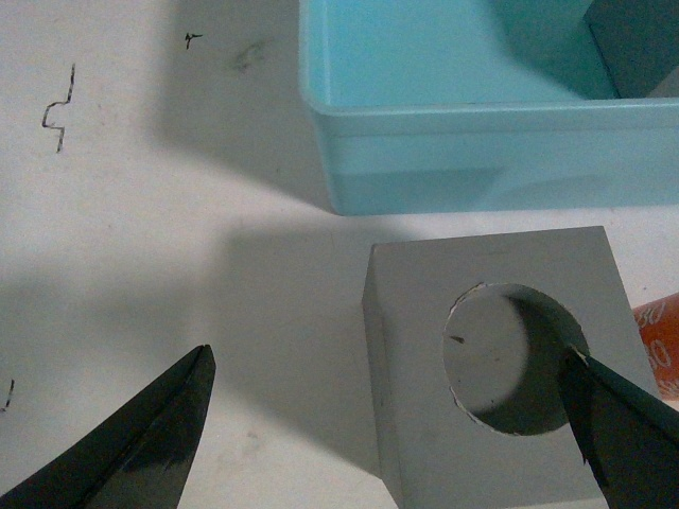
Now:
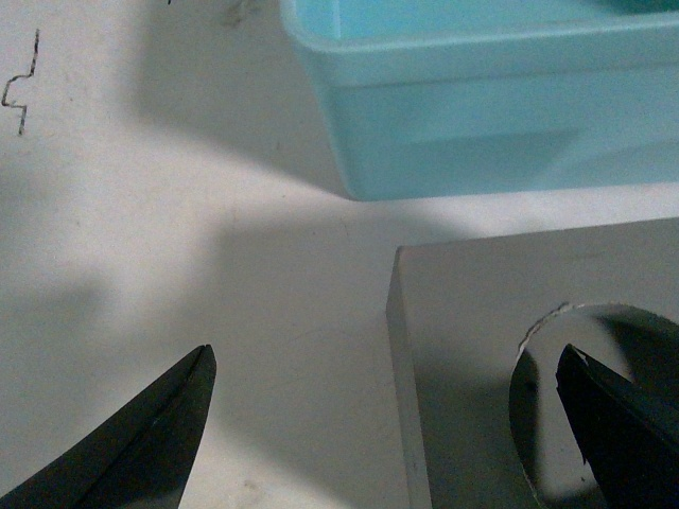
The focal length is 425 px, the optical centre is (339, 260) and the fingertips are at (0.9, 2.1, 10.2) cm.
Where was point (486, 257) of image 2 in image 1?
[432, 251]
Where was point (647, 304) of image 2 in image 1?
[533, 284]
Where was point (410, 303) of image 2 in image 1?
[378, 282]
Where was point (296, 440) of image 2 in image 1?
[289, 400]
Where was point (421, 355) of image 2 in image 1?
[385, 316]
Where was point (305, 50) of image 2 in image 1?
[313, 112]
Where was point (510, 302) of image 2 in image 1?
[445, 281]
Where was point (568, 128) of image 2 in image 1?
[497, 167]
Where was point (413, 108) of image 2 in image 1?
[386, 152]
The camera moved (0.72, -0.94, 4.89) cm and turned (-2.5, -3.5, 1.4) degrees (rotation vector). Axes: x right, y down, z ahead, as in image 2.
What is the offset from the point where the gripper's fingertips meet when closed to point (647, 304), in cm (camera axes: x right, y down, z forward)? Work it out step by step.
Match in image 1: (533, 284)
Lens distortion: small
With the camera's turn undone = (533, 284) rotated by (2.5, 3.5, -1.4) degrees = (565, 261)
Shift in x = 565 − 647 = -82 px
Pixels from centre = 565 − 339 = 226 px
Depth = (focal length × move right − pixels from centre × move ahead) / shift = (425 × 0.72 − 226 × 4.89) / (-82) = (306 − 1105.14) / (-82) = -799.14 / (-82) = 9.7 cm
Right of the camera = (x − centre x) × depth / focal length = (647 − 339) × 9.7 / 425 = 7.0 cm
Down from the camera = (y − centre y) × depth / focal length = (304 − 260) × 9.7 / 425 = 1.0 cm
From the fingertips = (right, down, depth) − fingertips = (7.0, 1.0, 9.7) − (0.9, 2.1, 10.2) = (6.1, -1.1, -0.5) cm
Between the fingers? no
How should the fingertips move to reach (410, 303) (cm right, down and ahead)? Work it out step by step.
Match in image 1: (378, 282)
Lens distortion: small
With the camera's turn undone = (378, 282) rotated by (2.5, 3.5, -1.4) degrees = (405, 262)
Shift in y = 262 − 303 = -41 px
Pixels from centre = 262 − 260 = 2 px
Depth = (focal length × move down − pixels from centre × move ahead) / shift = (425 × (-0.94) − 2 × 4.89) / (-41) = (-399.5 − 9.78) / (-41) = -409.28 / (-41) = 10.0 cm
Right of the camera = (x − centre x) × depth / focal length = (410 − 339) × 10.0 / 425 = 1.7 cm
Down from the camera = (y − centre y) × depth / focal length = (303 − 260) × 10.0 / 425 = 1.0 cm
From the fingertips = (right, down, depth) − fingertips = (1.7, 1.0, 10.0) − (0.9, 2.1, 10.2) = (0.8, -1.1, -0.2) cm
Between the fingers? maybe
